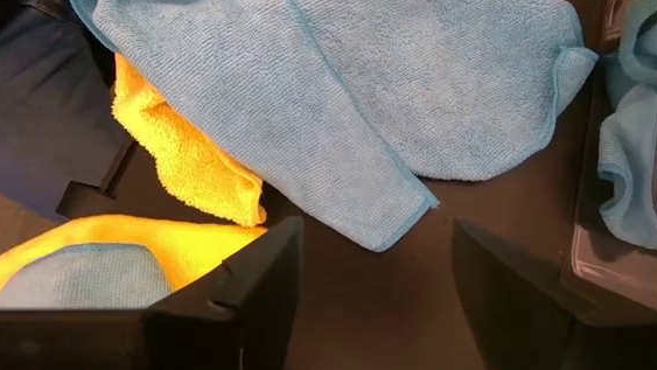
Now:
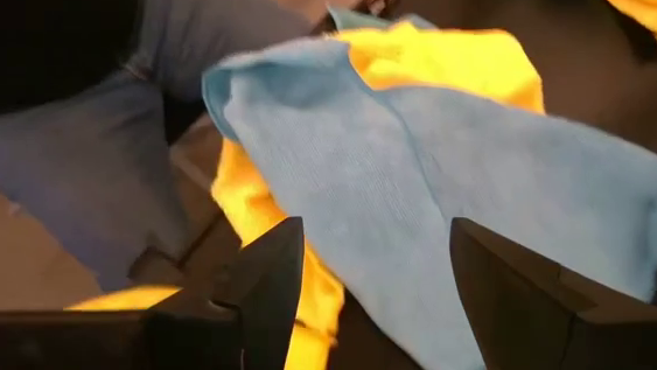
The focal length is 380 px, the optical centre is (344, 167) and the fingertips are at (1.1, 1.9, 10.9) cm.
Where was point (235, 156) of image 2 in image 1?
[127, 69]
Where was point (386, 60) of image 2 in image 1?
out of view
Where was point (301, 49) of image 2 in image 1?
out of view
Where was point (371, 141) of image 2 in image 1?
[257, 25]
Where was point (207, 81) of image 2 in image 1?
out of view
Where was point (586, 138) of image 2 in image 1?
out of view
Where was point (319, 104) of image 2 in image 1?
out of view
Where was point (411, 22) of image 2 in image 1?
out of view
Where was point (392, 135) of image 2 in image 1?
[280, 15]
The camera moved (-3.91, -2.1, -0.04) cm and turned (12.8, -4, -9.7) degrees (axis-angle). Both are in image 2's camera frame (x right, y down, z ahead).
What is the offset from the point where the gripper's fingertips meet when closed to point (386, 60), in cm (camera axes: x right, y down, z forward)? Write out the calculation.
Same point in image 1: out of view, so can't triangulate
Depth by eye ≈ 28.4 cm
Right of the camera = (x − centre x) × depth ÷ focal length = (386 − 344) × 28.4 ÷ 380 = 3.1 cm
Down from the camera = (y − centre y) × depth ÷ focal length = (60 − 167) × 28.4 ÷ 380 = -8.0 cm
From the fingertips = (right, down, depth) − fingertips = (3.1, -8.0, 28.4) − (1.1, 1.9, 10.9) = (2.0, -9.9, 17.5) cm
Between the fingers? no
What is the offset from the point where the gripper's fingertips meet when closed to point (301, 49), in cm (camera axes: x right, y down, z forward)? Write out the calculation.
Same point in image 1: out of view, so can't triangulate
Depth by eye ≈ 23.5 cm
Right of the camera = (x − centre x) × depth ÷ focal length = (301 − 344) × 23.5 ÷ 380 = -2.7 cm
Down from the camera = (y − centre y) × depth ÷ focal length = (49 − 167) × 23.5 ÷ 380 = -7.3 cm
From the fingertips = (right, down, depth) − fingertips = (-2.7, -7.3, 23.5) − (1.1, 1.9, 10.9) = (-3.8, -9.2, 12.6) cm
Between the fingers? no
